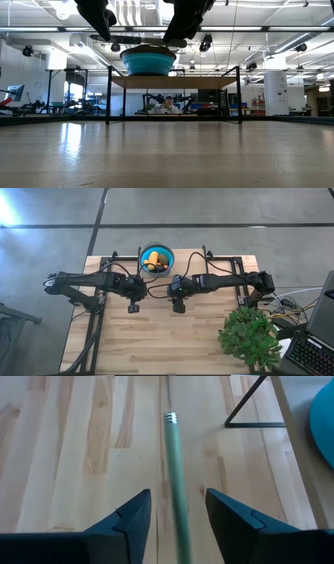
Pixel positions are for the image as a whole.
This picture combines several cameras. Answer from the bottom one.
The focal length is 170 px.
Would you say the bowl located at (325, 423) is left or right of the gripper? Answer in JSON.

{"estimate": "right"}

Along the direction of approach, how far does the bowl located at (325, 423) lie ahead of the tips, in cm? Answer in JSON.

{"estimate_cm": 6.6}

